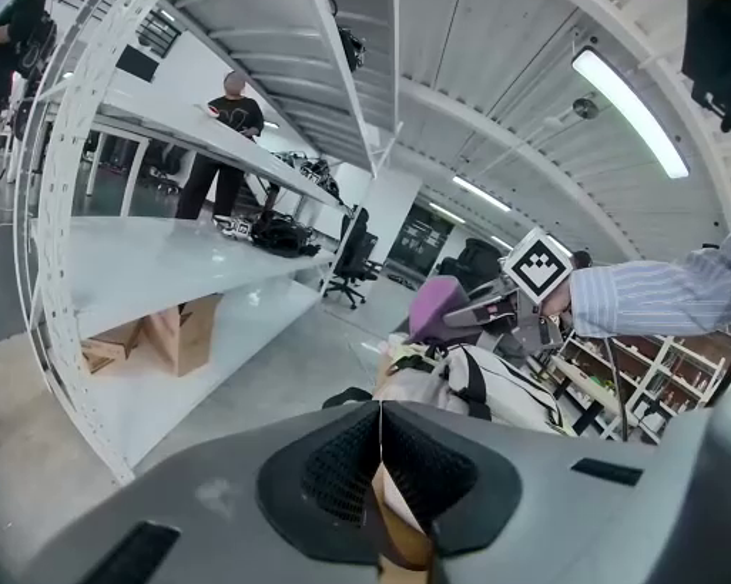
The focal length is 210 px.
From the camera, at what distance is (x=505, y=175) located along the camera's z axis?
3.00 metres

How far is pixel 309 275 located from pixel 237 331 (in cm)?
143.3

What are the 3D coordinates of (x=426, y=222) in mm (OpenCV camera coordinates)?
(1445, -1653, 4894)

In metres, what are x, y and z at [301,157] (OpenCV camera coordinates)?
(-0.330, -0.686, 0.985)

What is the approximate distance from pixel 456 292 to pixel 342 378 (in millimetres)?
1307

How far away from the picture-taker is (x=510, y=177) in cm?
293.3

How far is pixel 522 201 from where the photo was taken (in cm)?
341.9

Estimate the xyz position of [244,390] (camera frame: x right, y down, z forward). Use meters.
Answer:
(-0.630, 0.508, 0.983)

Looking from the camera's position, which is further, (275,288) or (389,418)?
(275,288)

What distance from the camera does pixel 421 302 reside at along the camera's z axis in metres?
0.36

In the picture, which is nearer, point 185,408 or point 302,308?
point 185,408

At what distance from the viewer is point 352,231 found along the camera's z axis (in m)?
2.36

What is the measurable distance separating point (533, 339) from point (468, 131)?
3454mm

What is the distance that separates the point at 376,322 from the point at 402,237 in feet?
10.29

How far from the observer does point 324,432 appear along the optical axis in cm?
6.9

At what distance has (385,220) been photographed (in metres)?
5.27

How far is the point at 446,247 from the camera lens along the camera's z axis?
483.5 cm

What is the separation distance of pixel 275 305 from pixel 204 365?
0.81 metres

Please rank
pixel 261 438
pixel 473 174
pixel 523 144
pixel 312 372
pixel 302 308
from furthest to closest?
1. pixel 473 174
2. pixel 523 144
3. pixel 302 308
4. pixel 312 372
5. pixel 261 438

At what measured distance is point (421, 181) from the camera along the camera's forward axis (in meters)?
4.90

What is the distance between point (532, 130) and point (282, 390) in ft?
11.35

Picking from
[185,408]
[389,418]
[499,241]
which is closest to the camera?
[389,418]

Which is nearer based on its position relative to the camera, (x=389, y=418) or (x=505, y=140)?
(x=389, y=418)
